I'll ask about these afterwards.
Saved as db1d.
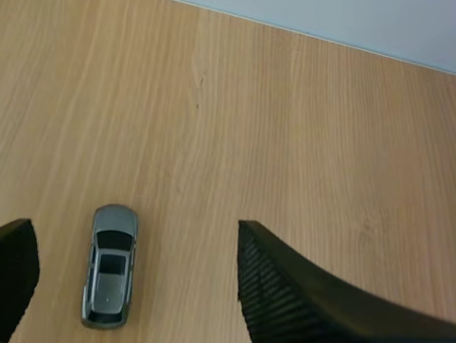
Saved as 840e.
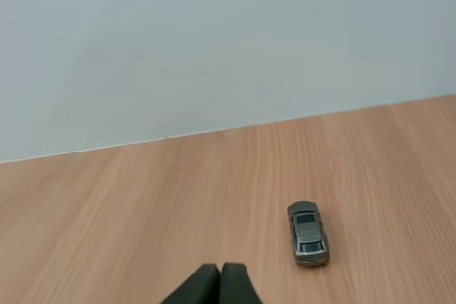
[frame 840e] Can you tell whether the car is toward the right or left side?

right

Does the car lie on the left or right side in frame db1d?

left

